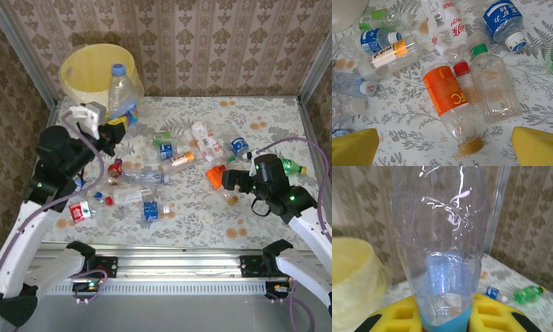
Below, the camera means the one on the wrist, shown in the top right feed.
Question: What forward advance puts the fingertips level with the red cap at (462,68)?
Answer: roughly 18.2cm

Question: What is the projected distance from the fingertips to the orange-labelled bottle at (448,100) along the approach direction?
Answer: roughly 11.4cm

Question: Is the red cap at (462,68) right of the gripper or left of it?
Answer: right

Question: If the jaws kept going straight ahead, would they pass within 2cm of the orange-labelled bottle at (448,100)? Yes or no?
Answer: no

